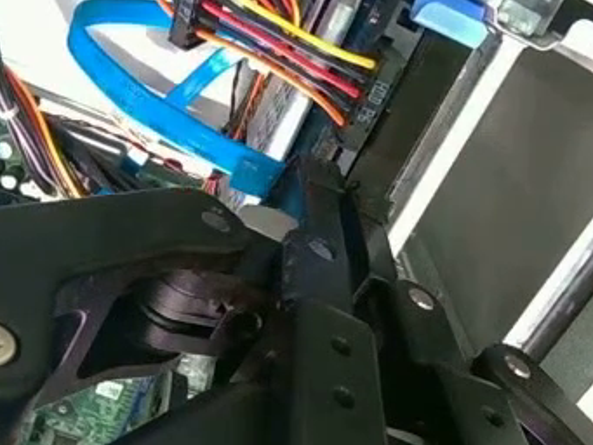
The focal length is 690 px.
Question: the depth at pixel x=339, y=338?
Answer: approx. 9.2 centimeters

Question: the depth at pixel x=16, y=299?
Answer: approx. 7.5 centimeters

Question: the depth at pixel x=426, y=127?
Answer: approx. 17.5 centimeters

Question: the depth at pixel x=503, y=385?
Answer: approx. 11.3 centimeters

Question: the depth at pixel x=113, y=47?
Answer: approx. 31.4 centimeters

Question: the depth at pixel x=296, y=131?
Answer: approx. 18.1 centimeters

